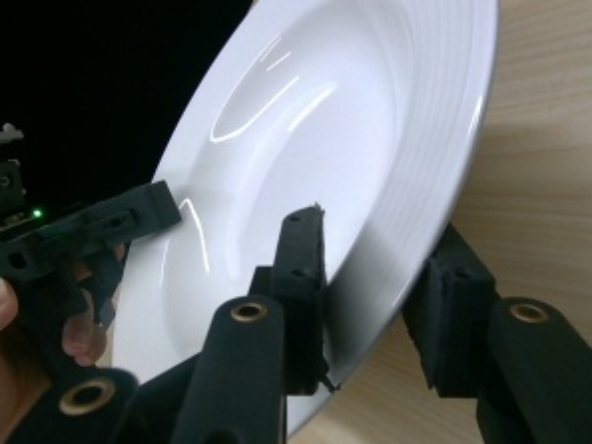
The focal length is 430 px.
Say the depth of the spot at (467, 293). [cm] Tell me briefly.

Somewhere near 7.1 centimeters.

Between the spot at (178, 321) and the spot at (467, 293), how far is it, in cm? Tell me briefly.

16.1 centimeters or so.

Please give distance of the spot at (104, 235) from the spot at (467, 214). [cm] Tell me briefly.

It comes to 17.2 centimeters.

How far from the camera would you say the spot at (467, 214) is, in cm? Tell me briefly.

Depth: 18.2 centimeters.

